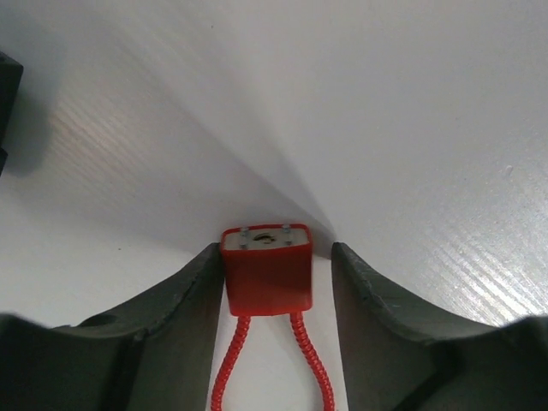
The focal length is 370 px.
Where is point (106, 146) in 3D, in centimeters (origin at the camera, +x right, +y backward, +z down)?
(-6.1, -13.6, -2.1)

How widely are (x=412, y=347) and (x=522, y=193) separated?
0.358 feet

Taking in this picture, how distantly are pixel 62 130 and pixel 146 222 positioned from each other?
4.4 cm

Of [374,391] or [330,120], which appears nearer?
[374,391]

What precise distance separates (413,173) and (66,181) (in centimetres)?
13.1

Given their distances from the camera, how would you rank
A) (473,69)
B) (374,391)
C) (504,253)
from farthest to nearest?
(504,253) > (473,69) > (374,391)

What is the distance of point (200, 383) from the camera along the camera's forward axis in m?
0.117

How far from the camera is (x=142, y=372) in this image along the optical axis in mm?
69

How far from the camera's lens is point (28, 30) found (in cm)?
12.1

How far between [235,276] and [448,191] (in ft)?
0.285

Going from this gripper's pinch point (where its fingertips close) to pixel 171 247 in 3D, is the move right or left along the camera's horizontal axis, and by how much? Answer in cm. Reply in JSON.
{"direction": "left", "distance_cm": 4.3}

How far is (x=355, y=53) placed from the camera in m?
0.121

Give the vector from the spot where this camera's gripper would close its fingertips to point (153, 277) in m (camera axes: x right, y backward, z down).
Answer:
(-0.053, -0.008, 0.013)

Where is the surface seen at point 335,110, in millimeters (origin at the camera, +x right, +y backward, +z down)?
(22, -129, -33)

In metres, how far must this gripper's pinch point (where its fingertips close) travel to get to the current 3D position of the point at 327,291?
0.031

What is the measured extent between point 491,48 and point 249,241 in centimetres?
10.6

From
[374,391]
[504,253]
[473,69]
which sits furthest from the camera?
[504,253]

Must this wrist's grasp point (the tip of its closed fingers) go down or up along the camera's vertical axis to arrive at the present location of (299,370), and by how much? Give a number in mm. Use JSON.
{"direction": "down", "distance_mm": 62}

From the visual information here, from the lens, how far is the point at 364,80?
0.125 metres

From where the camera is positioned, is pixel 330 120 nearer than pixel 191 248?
Yes

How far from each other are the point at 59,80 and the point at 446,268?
164mm

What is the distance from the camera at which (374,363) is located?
90 millimetres

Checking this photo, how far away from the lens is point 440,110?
128 millimetres

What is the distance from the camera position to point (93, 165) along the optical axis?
139mm

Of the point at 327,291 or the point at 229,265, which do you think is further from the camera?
the point at 327,291

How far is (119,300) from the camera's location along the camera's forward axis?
0.163 meters

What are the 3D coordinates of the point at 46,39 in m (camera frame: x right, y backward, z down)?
(-0.075, -0.122, -0.055)
